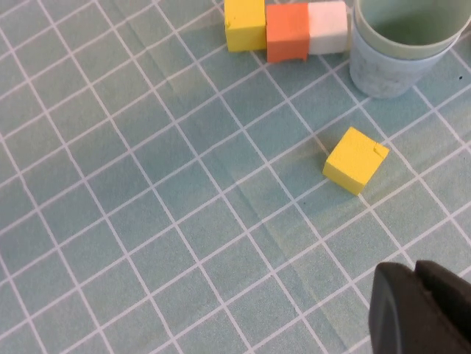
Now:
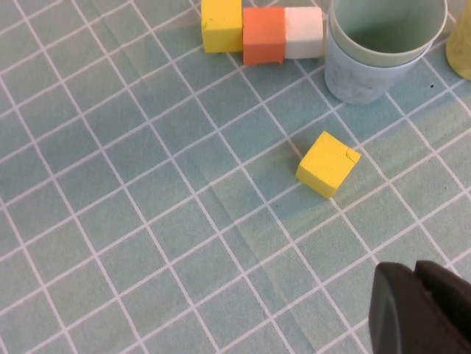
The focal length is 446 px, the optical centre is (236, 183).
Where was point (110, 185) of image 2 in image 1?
[139, 186]
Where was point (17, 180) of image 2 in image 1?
[50, 183]
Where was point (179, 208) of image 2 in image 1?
[207, 207]
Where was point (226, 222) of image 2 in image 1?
[253, 220]
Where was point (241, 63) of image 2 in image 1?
[265, 60]
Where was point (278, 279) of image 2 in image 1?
[307, 277]
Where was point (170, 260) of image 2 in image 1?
[199, 259]
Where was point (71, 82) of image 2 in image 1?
[98, 86]
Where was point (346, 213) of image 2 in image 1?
[375, 209]
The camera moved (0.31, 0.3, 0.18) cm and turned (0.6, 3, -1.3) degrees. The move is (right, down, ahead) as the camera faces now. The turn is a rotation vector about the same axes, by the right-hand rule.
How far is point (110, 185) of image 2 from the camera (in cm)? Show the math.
Same point in image 1: (139, 186)
Lens distortion: small
Corrected for the turn = (139, 186) rotated by (-0.6, -3, 1.3) degrees = (114, 188)
Shift in x = 114 - 110 = 4 px, too small to triangulate
Depth by eye ≈ 39.0 cm
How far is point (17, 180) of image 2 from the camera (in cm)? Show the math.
Same point in image 1: (50, 183)
Lens distortion: small
Corrected for the turn = (50, 183) rotated by (-0.6, -3, 1.3) degrees = (22, 183)
Shift in x = 22 - 17 = 5 px, too small to triangulate
Depth by eye ≈ 39.6 cm
